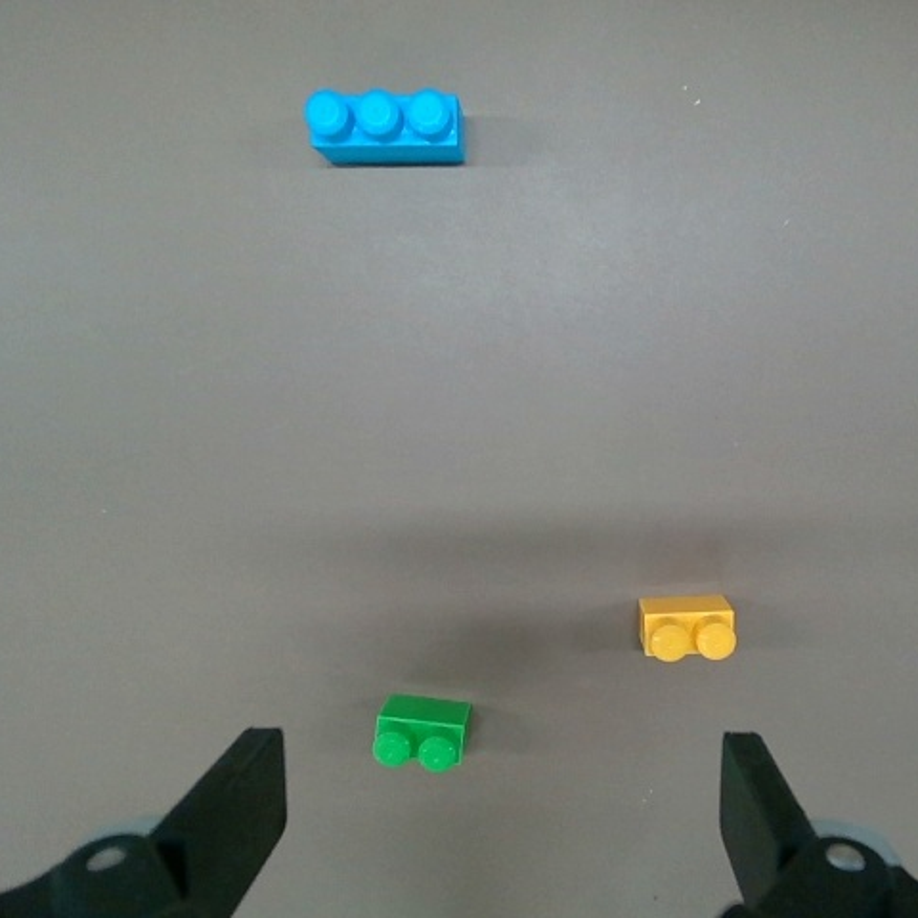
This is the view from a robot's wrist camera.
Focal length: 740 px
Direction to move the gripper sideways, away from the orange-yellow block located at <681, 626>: left.
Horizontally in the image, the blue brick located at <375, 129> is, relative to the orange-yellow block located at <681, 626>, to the left.
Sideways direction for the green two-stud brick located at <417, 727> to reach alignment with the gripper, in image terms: right.
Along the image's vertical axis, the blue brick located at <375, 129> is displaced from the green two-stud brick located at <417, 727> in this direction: up.
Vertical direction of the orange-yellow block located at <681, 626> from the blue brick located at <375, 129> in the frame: down
